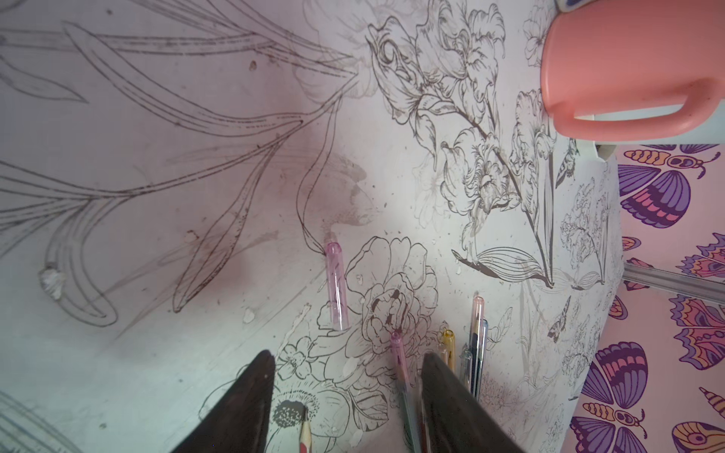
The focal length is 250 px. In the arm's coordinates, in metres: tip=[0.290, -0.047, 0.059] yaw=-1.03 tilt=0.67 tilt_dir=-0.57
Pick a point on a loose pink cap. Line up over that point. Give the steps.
Loose pink cap: pixel (337, 282)
Going straight down, the gripper lands at: (295, 307)
Error right in the picture ≈ 0.025 m
Error up in the picture ≈ 0.007 m
Picture right, in the arm's axes = (cos(yaw), sin(yaw)) = (cos(-1.03), sin(-1.03)) = (0.515, -0.857)
Picture up, in the arm's axes = (-sin(yaw), cos(yaw)) = (0.857, 0.515)
Move = error right × picture right + error up × picture up = 0.025 × (0.515, -0.857) + 0.007 × (0.857, 0.515) = (0.019, -0.018) m
Target = tip + move = (0.290, -0.047) + (0.019, -0.018) = (0.309, -0.065) m
Distance to move = √(0.019² + (-0.018)²) = 0.026 m
Lined up before moving (within 0.02 m)? 0.026 ≥ 0.02, so no
